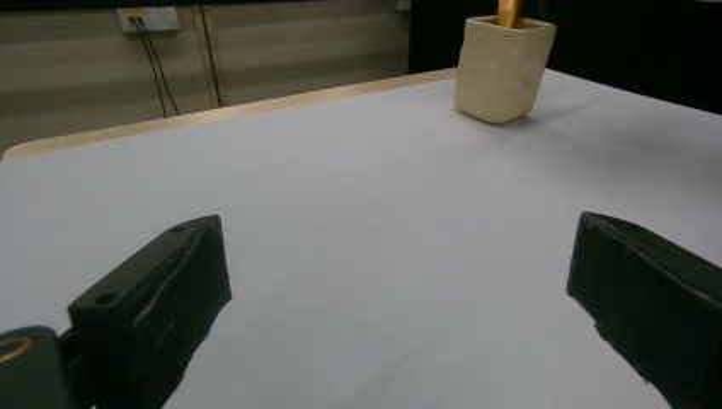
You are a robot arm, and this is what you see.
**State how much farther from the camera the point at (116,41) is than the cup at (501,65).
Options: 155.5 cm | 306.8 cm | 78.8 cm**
78.8 cm

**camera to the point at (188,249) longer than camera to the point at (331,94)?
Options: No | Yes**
No

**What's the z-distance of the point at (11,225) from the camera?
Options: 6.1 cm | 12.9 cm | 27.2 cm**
27.2 cm

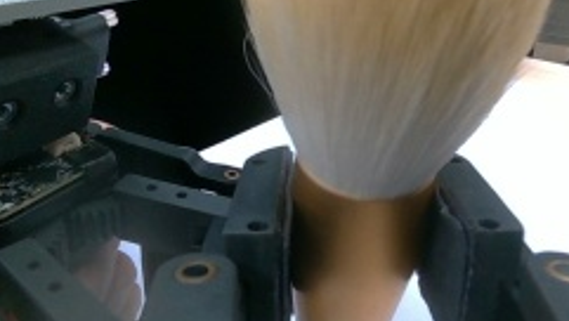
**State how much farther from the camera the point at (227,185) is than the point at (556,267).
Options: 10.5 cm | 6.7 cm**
10.5 cm

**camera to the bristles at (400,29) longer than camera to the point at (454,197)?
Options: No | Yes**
No

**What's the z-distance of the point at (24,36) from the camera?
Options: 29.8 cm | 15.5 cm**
15.5 cm

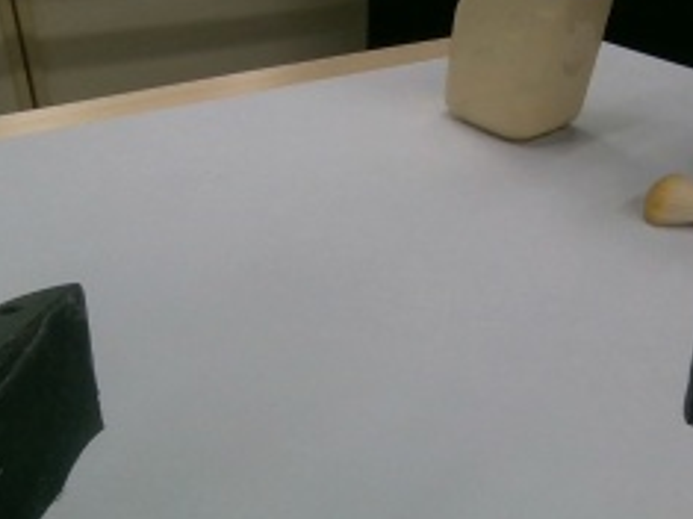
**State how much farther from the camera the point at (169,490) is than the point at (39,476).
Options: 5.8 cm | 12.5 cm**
12.5 cm

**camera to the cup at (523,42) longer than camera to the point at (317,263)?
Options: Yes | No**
Yes

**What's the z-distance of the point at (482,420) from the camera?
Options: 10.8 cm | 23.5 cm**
23.5 cm

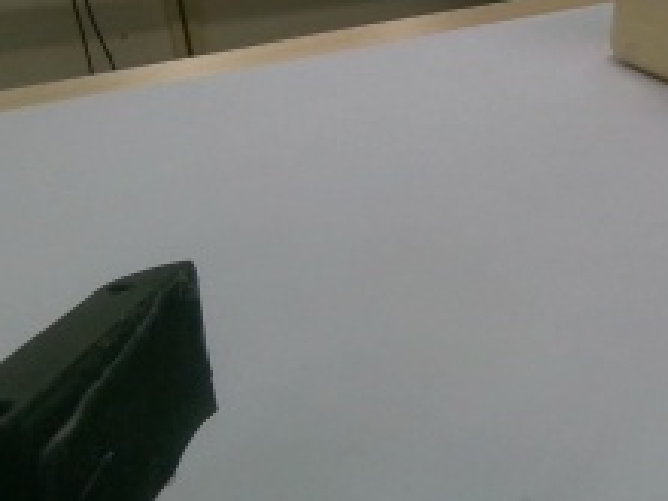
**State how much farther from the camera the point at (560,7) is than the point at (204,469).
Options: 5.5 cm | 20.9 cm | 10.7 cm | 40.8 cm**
40.8 cm

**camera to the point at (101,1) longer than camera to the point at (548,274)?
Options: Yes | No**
Yes

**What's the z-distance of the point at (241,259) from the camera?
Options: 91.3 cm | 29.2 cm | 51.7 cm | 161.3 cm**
29.2 cm

